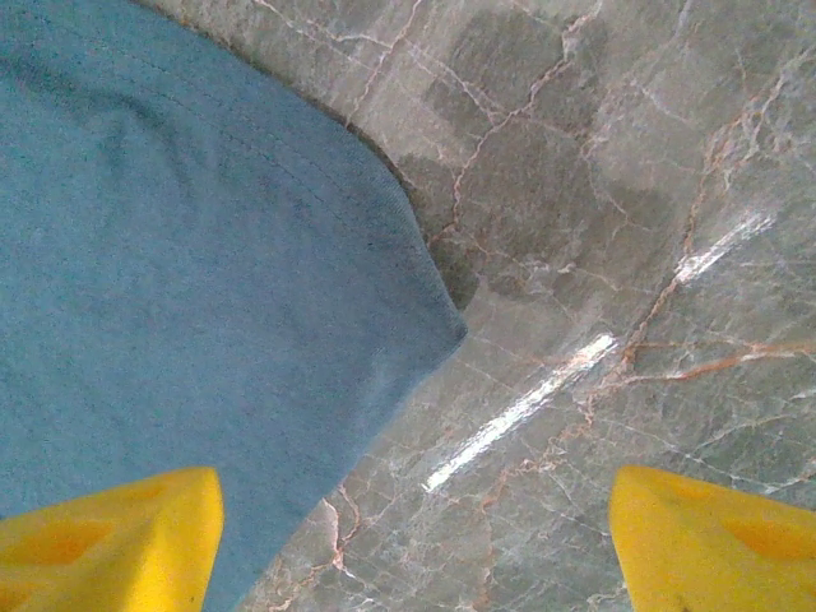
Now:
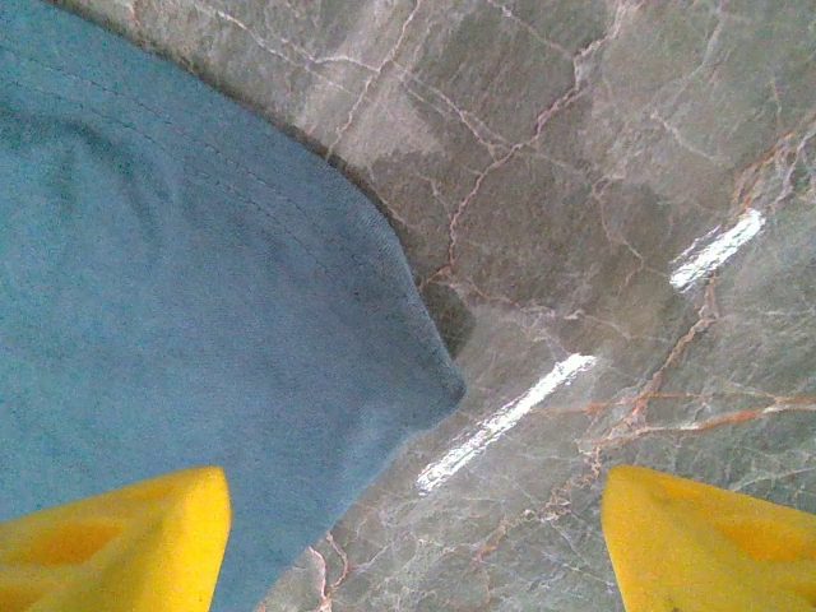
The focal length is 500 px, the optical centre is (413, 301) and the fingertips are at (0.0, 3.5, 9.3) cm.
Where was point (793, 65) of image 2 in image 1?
[755, 36]
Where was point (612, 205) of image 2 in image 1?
[598, 165]
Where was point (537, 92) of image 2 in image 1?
[530, 64]
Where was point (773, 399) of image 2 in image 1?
[749, 347]
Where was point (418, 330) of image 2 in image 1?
[425, 277]
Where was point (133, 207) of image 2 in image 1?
[173, 172]
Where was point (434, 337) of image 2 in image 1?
[439, 283]
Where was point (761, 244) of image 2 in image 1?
[733, 199]
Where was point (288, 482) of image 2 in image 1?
[304, 433]
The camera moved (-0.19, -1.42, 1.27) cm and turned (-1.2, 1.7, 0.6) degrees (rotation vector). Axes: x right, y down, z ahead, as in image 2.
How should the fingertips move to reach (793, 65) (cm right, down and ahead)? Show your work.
Same point in image 1: (755, 36)
Lens distortion: small
With the camera's turn undone = (755, 36) rotated by (1.2, -1.7, -0.6) degrees = (735, 24)
Parallax in x = 735 - 793 = -58 px
Pixels from centre = 735 - 413 = 322 px
Depth = (focal length * move right - pixels from centre * move ahead) / parallax = (500 * (-0.19) - 322 * 1.27) / (-58) = (-95 - 408.94) / (-58) = -503.94 / (-58) = 8.7 cm
Right of the camera = (x - centre x) * depth / focal length = (793 - 413) * 8.7 / 500 = 6.6 cm
Down from the camera = (y - centre y) * depth / focal length = (65 - 301) * 8.7 / 500 = -4.1 cm
From the fingertips = (right, down, depth) - fingertips = (6.6, -4.1, 8.7) - (0.0, 3.5, 9.3) = (6.6, -7.6, -0.6) cm
Between the fingers? no
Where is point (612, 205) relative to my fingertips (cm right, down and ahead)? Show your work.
Same point in image 1: (598, 165)
Lens distortion: small
With the camera's turn undone = (598, 165) rotated by (1.2, -1.7, -0.6) degrees = (581, 153)
Parallax in y = 153 - 205 = -52 px
Pixels from centre = 153 - 301 = -148 px
Depth = (focal length * move down - pixels from centre * move ahead) / parallax = (500 * (-1.42) - (-148) * 1.27) / (-52) = (-710 - (-187.96)) / (-52) = -522.04 / (-52) = 10.0 cm
Right of the camera = (x - centre x) * depth / focal length = (612 - 413) * 10.0 / 500 = 4.0 cm
Down from the camera = (y - centre y) * depth / focal length = (205 - 301) * 10.0 / 500 = -1.9 cm
From the fingertips = (right, down, depth) - fingertips = (4.0, -1.9, 10.0) - (0.0, 3.5, 9.3) = (4.0, -5.4, 0.7) cm
Between the fingers? no
